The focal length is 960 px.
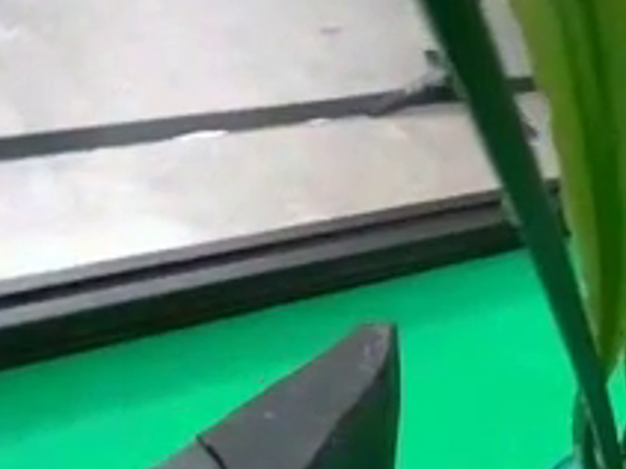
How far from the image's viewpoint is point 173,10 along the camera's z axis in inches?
89.75

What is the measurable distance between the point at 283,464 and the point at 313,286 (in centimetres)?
26.0

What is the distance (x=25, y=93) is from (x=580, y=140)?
1.926 metres

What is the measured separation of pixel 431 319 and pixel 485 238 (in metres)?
0.047

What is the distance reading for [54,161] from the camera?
176.2 cm

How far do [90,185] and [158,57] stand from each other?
18.80 inches

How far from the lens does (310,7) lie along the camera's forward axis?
2.429 metres

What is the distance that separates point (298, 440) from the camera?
7.8 cm

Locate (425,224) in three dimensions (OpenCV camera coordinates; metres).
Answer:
(0.043, -0.004, 0.359)

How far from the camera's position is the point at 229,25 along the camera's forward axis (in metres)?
2.273

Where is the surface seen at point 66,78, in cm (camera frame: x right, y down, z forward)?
(-47.2, -30.7, 197.3)

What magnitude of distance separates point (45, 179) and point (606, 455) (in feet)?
5.562

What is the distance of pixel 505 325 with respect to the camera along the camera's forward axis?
0.341 metres

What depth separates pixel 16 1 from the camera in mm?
2173

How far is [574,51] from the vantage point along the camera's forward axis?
8.0cm

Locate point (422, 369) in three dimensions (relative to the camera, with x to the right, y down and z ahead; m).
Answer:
(0.037, 0.045, 0.318)

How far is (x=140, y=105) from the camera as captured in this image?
194.8 cm

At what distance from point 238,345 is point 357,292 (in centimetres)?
5.1
